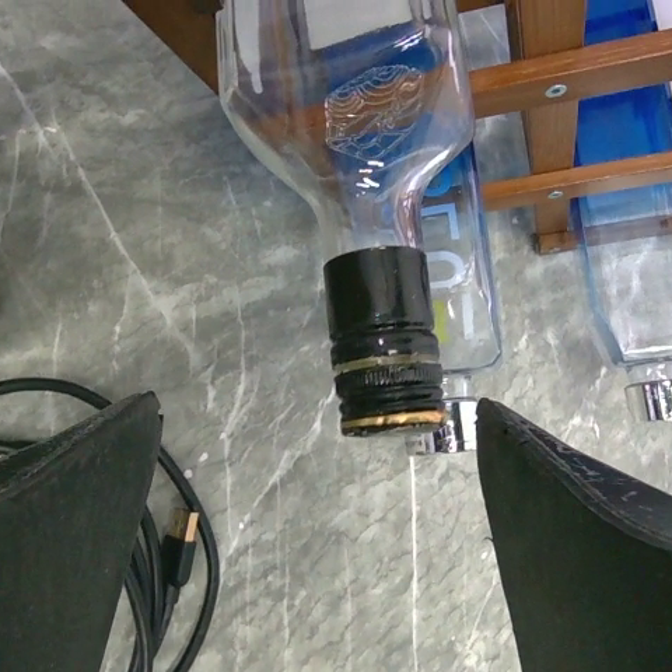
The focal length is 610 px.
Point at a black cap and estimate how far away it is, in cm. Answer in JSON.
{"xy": [385, 357], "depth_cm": 15.2}
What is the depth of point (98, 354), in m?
0.269
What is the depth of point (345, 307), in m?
0.158
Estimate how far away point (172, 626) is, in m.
0.262
